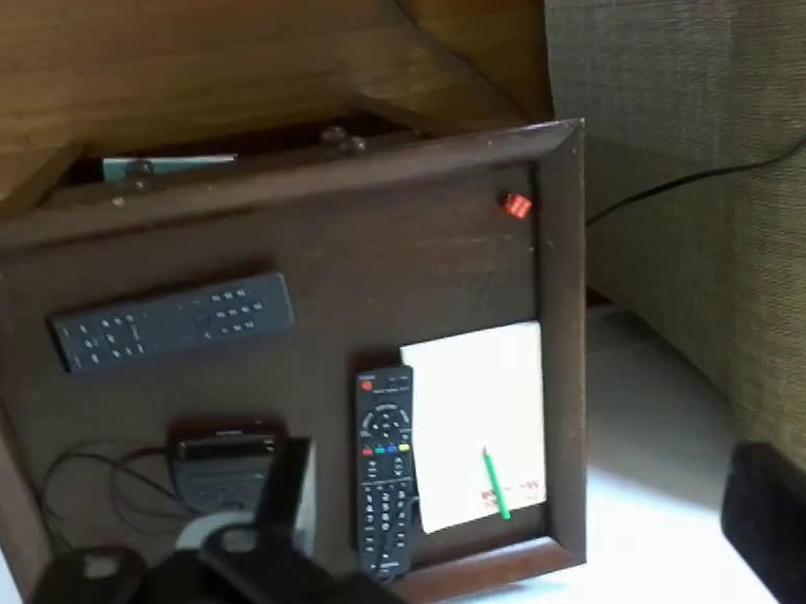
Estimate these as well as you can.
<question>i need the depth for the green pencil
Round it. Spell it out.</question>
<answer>Seventy-one centimetres</answer>
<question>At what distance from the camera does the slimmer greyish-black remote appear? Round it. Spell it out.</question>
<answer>Fifty-nine centimetres</answer>
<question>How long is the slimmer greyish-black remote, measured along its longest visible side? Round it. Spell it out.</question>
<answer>Eighteen centimetres</answer>
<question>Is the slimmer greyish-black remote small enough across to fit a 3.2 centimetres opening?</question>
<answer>No</answer>
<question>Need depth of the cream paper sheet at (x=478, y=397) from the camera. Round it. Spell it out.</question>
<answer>Sixty-seven centimetres</answer>
